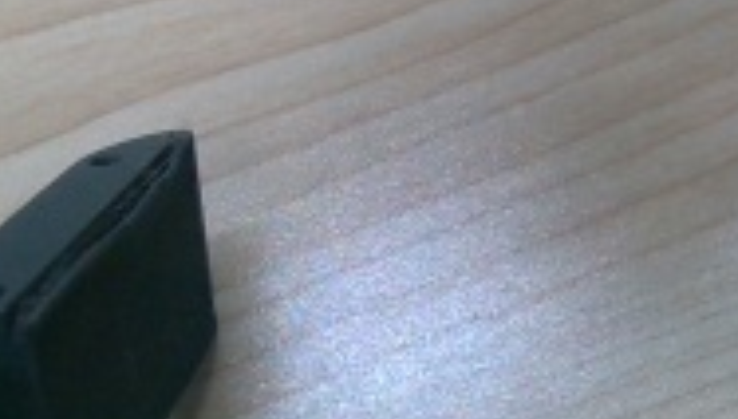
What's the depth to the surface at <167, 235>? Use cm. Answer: roughly 8.6 cm
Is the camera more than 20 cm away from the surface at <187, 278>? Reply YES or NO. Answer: NO
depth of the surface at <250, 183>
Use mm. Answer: roughly 113 mm
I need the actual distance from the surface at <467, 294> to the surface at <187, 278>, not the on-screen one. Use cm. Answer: roughly 3.3 cm
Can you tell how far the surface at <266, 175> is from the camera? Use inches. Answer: roughly 4.5 in
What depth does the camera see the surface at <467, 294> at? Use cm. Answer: roughly 10.4 cm
